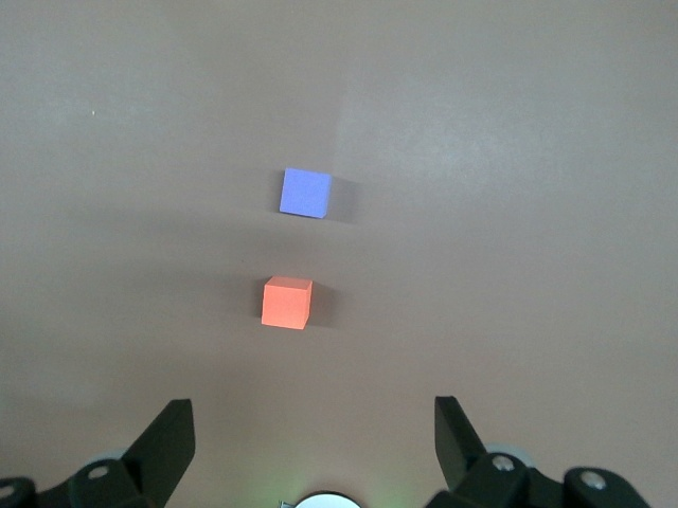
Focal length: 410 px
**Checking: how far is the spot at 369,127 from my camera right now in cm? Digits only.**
60

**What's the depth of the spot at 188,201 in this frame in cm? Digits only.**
64

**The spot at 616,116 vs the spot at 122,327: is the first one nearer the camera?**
yes

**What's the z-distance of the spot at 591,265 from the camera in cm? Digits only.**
61

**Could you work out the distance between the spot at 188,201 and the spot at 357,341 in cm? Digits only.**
35

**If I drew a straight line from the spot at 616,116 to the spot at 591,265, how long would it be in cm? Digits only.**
21

